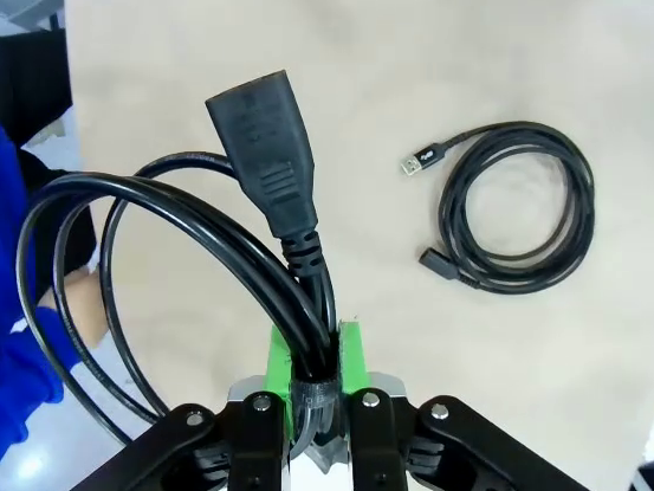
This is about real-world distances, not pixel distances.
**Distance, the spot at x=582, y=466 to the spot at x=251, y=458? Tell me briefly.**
They're about 52.0 cm apart.

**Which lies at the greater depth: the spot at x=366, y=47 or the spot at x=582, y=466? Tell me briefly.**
Looks like the spot at x=582, y=466.

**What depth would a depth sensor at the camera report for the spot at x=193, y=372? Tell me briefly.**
The spot at x=193, y=372 sits about 39.5 cm away.

